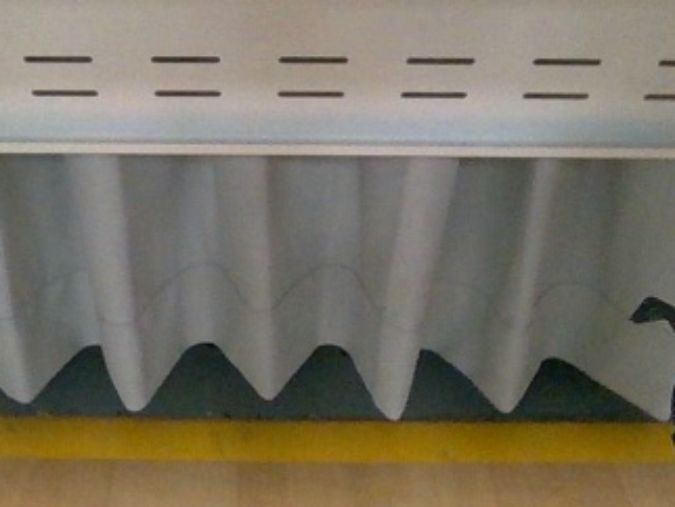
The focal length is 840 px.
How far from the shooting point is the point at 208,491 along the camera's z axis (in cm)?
77.1

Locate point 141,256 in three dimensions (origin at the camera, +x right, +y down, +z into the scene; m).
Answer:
(-0.172, 0.003, 0.725)

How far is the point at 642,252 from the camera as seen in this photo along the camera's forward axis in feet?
2.504

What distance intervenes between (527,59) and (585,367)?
41.7 centimetres

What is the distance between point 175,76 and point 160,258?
9.33 inches

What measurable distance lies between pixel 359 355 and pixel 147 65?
0.379 meters

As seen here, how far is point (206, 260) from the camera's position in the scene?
0.768 meters

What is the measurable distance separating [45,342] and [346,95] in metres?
0.405

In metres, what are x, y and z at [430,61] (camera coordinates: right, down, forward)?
(0.060, -0.126, 0.550)

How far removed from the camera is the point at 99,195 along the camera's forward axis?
2.203ft

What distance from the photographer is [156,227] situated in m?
0.727

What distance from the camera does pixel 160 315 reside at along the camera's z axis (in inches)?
30.06

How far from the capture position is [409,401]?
0.866 metres

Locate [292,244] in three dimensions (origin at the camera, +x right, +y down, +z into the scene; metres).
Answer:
(-0.041, -0.009, 0.752)

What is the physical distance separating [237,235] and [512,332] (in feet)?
0.904

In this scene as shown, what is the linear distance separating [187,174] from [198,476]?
0.922 feet

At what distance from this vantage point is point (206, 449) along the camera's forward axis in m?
0.805

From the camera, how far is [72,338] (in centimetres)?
80.7
